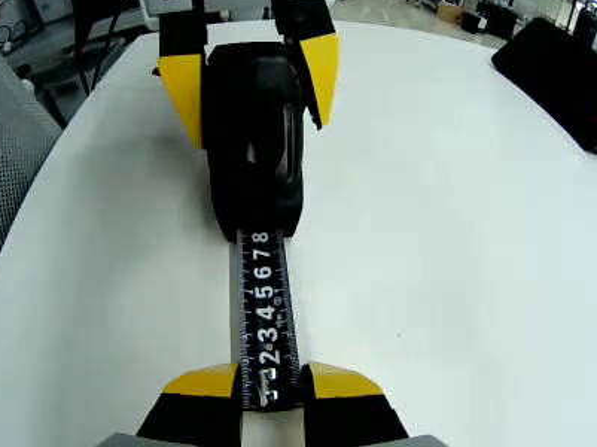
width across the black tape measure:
2.3 centimetres
